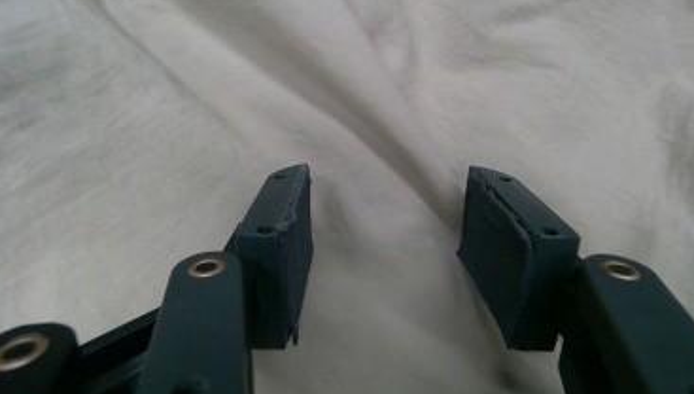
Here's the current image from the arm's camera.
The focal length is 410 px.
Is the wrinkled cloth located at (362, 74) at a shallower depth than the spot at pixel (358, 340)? No.
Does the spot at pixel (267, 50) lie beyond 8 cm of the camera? Yes.
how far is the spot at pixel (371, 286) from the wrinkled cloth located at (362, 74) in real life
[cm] 7.8
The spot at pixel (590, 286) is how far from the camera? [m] 0.068
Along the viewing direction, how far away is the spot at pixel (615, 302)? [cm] 6.3
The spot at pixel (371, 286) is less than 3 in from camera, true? No.
